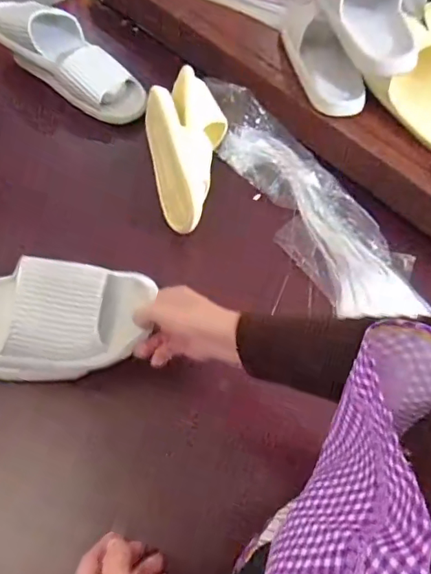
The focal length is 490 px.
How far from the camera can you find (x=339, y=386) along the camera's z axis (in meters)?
0.46

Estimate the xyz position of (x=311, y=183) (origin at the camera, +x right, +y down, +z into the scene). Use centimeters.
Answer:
(13.4, -14.4, 68.5)

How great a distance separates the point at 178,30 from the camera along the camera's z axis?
2.835ft

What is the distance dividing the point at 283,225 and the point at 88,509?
46.0 centimetres

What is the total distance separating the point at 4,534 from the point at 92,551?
162 mm

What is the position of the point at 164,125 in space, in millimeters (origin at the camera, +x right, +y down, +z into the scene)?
(-70, -220, 667)

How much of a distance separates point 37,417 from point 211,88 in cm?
54.4

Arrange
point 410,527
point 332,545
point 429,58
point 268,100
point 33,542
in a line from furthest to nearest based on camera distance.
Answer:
point 268,100, point 429,58, point 33,542, point 332,545, point 410,527

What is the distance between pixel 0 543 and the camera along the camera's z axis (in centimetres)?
51.0

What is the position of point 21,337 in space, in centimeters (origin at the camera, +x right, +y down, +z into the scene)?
(-21.2, 5.5, 52.4)

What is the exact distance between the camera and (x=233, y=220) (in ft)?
2.41

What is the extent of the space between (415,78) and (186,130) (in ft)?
1.05

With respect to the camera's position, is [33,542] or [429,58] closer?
[33,542]

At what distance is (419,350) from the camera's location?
268 mm

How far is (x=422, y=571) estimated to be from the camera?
0.597ft

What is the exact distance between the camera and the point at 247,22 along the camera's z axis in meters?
0.86

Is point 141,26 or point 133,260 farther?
point 141,26

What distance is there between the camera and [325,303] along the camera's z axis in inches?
25.38

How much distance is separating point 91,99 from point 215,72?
22.3 cm

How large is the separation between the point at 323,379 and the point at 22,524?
1.209 feet

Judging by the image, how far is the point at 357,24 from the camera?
67.9 centimetres

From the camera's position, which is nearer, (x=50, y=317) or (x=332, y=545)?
(x=332, y=545)

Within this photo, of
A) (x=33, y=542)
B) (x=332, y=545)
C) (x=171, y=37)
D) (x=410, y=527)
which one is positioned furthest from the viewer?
(x=171, y=37)
